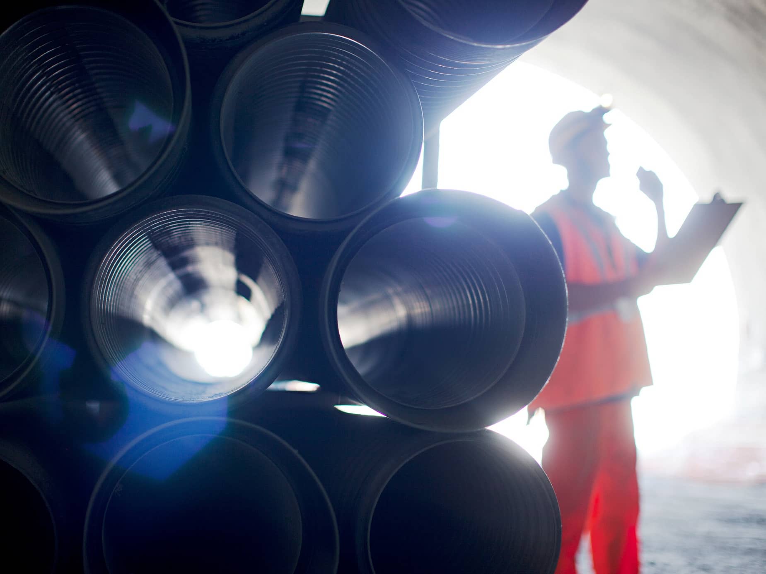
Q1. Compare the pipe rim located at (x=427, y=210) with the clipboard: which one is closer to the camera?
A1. The pipe rim.

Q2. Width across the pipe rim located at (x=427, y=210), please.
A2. About 0.40 m.

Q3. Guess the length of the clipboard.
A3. About 0.26 m.

